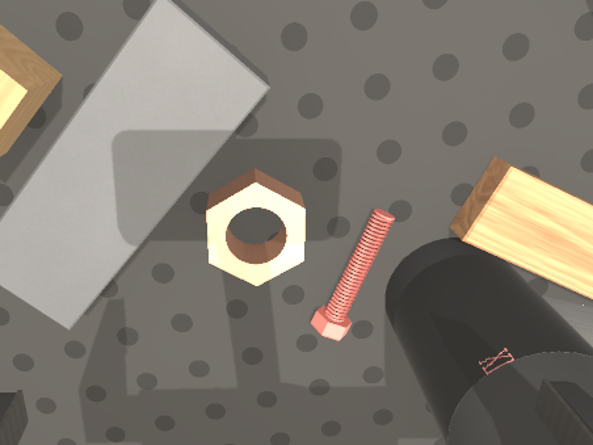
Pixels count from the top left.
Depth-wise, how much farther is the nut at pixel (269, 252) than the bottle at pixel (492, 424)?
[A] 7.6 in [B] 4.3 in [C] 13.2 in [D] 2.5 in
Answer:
D
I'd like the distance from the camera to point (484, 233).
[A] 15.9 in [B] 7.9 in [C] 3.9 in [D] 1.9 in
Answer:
B
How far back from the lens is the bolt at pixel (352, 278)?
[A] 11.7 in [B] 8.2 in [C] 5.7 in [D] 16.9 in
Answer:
B
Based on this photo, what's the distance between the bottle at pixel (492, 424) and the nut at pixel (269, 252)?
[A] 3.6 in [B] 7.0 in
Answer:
A
